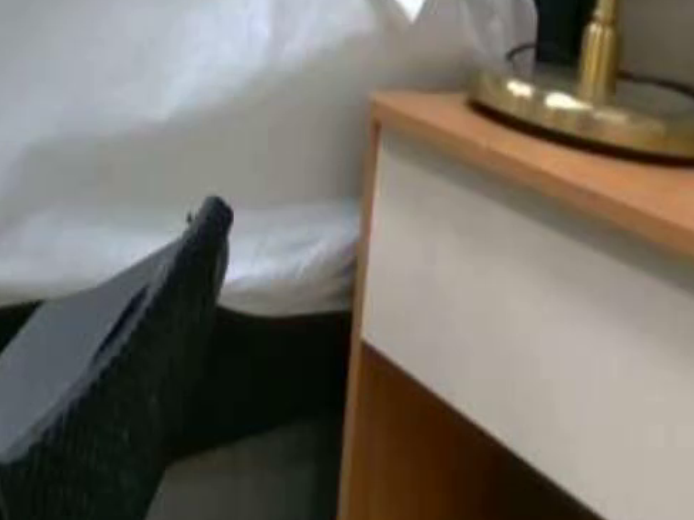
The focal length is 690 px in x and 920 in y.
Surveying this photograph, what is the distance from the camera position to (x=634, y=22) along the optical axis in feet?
2.338

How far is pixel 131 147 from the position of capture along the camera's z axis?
0.493 m

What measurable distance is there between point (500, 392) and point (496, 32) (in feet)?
1.040

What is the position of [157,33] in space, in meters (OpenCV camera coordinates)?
(-0.125, -0.116, 0.501)

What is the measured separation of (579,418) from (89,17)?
37.2 centimetres

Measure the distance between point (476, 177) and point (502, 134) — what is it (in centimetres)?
3.7

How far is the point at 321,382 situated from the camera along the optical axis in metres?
0.651

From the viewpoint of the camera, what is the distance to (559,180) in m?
0.427

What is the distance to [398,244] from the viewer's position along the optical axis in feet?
1.830

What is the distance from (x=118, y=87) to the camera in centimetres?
48.7

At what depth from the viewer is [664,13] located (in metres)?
0.683

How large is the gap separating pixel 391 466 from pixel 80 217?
31.2 centimetres

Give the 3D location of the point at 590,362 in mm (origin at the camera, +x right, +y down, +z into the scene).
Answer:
(157, 50, 431)

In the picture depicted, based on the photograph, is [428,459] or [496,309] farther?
[428,459]

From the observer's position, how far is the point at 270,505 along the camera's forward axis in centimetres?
66.2

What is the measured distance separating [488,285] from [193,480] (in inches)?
11.08

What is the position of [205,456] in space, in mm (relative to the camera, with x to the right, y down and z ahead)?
(-114, 123, 611)

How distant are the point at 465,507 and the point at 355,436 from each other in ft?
0.548

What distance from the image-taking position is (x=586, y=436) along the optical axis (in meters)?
0.439
